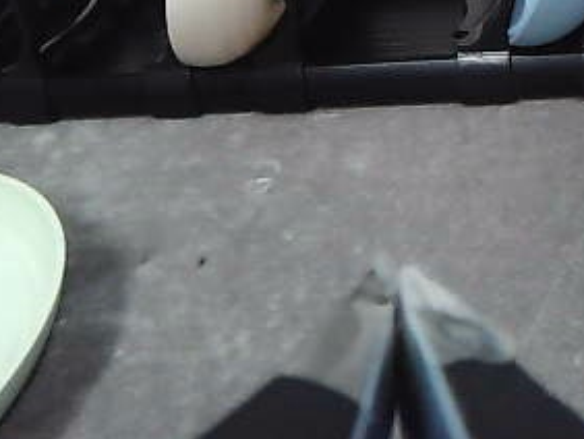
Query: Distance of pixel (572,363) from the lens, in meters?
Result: 0.272
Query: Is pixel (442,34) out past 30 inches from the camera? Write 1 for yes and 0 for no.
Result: 0
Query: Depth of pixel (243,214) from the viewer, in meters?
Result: 0.369
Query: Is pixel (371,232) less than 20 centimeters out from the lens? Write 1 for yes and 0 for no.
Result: 0
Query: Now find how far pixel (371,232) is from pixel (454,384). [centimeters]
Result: 24.6
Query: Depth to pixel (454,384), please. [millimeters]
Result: 96
